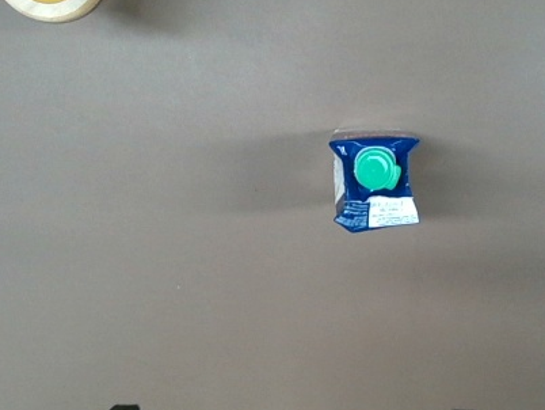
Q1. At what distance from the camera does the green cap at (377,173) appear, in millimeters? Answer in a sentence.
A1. The camera sees the green cap at (377,173) at a depth of 401 mm.

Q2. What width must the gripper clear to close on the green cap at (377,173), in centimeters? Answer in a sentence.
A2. A gripper closing on the green cap at (377,173) needs an opening of about 3.5 cm.

